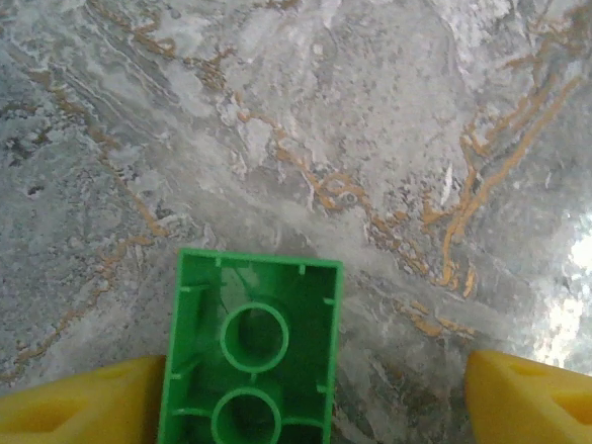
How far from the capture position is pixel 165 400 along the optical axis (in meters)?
0.076

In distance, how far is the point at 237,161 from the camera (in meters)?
0.102

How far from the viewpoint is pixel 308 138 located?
0.102m

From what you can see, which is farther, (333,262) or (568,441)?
(333,262)

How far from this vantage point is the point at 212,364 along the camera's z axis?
88 mm

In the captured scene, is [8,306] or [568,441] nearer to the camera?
[568,441]

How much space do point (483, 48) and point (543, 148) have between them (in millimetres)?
31

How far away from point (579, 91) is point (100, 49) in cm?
12.7

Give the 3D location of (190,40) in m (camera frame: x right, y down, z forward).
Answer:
(-0.028, -0.048, 0.106)

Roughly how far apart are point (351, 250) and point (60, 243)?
0.073 metres

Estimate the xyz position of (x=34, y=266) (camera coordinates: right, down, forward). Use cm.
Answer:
(-6.5, 1.1, 10.0)

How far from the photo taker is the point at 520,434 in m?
0.067

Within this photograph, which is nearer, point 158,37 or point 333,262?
point 333,262

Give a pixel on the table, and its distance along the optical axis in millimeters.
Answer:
(388, 135), 101 millimeters

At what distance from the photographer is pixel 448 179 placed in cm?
10.0

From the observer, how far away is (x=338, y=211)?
99 millimetres

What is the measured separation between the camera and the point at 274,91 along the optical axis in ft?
0.341

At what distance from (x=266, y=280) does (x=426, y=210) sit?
4.3 centimetres
